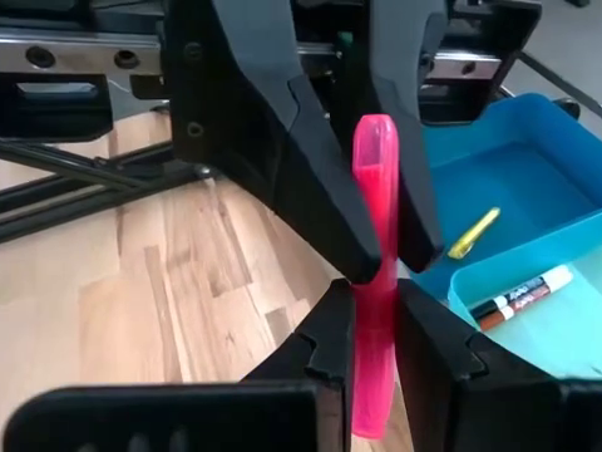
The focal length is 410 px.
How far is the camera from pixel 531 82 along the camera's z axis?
2.01 meters

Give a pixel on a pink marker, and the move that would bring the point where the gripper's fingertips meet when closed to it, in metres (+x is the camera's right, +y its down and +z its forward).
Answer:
[375, 188], offset (-0.003, -0.027, -0.018)

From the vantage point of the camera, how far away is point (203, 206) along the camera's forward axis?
51.3cm

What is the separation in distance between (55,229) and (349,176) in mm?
527

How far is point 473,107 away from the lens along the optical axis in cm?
17.5

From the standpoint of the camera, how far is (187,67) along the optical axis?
0.11m

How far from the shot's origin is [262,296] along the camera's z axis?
42.2 centimetres

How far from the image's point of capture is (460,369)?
0.06m

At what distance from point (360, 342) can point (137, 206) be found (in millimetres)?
489

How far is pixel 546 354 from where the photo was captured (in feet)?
1.13

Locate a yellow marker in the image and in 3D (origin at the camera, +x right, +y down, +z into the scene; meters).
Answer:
(474, 232), at (0.187, 0.008, 0.422)

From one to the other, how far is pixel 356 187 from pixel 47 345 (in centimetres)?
43.7

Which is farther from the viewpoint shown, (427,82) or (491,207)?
(491,207)

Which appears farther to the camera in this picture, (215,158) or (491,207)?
(491,207)

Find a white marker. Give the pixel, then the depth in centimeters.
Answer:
(524, 295), 37.3 centimeters

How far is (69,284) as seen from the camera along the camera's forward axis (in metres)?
0.46

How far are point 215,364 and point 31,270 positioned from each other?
25.5 centimetres

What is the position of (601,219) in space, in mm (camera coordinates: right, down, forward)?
(284, -7, 359)

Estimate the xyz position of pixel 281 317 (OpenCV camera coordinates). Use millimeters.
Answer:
(-18, 90, 405)

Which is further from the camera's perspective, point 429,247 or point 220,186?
point 220,186
